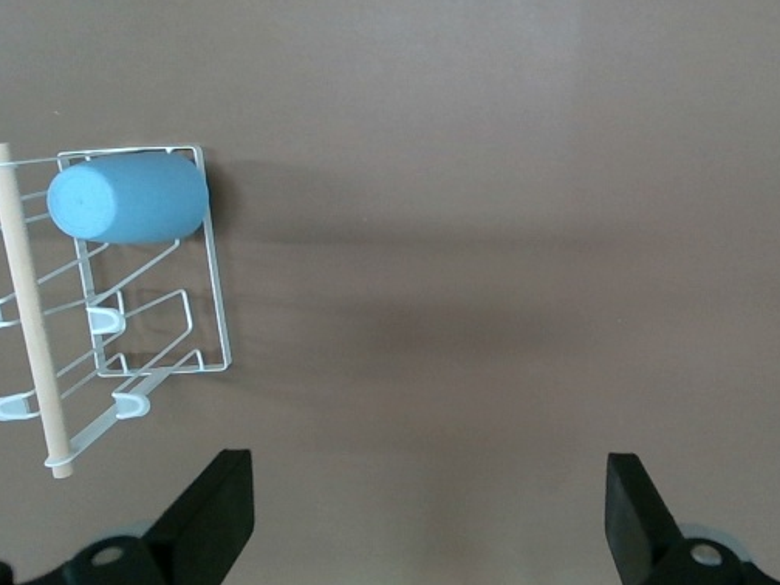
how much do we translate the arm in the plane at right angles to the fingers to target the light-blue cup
Translate 24 centimeters left and 7 centimeters up.
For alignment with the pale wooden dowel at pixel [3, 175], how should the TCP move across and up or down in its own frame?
It's 30 centimeters left and 8 centimeters up.
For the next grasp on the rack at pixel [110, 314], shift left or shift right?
Hmm, left.
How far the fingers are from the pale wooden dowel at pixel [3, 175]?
My estimate: 39 centimeters.
